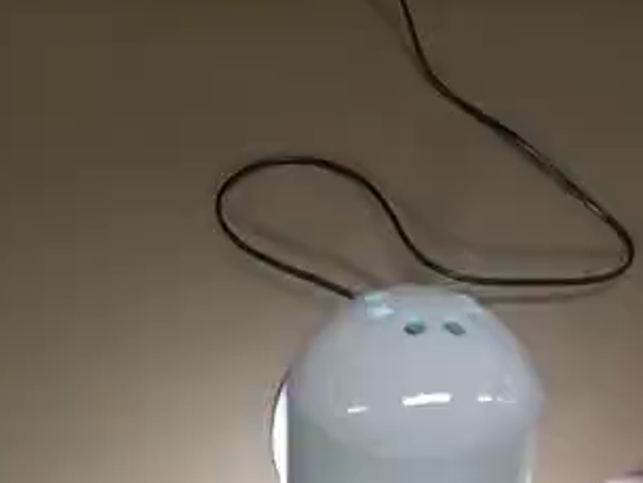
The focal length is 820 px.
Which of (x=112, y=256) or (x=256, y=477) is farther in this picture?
(x=112, y=256)

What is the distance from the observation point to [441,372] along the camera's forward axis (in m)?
0.150

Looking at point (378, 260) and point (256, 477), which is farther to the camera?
point (378, 260)

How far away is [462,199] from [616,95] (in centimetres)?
13.7

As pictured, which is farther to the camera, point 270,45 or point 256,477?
point 270,45

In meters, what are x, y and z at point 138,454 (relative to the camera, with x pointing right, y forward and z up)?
(-0.105, 0.495, -0.124)

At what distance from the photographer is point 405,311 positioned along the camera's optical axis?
0.161m

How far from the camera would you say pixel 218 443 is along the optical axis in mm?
495

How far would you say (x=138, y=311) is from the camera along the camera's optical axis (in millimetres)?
518

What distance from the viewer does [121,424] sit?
500mm

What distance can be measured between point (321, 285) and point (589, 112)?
0.221 m

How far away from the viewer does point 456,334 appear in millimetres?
155

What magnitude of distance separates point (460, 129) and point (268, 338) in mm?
188

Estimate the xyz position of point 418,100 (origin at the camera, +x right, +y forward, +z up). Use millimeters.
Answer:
(66, 553, 96)

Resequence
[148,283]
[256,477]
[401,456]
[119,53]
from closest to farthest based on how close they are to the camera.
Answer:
[401,456] < [256,477] < [148,283] < [119,53]

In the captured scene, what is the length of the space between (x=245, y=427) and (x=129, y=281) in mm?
115

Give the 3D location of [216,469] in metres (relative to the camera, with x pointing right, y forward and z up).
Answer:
(-0.060, 0.491, -0.134)

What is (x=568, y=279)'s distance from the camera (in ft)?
1.696

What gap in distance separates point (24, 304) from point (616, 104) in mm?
406

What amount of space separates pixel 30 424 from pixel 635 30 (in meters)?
0.475

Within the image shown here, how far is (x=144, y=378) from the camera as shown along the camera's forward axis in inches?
19.95

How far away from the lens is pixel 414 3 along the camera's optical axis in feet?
1.880

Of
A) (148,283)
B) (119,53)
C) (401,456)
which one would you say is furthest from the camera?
(119,53)
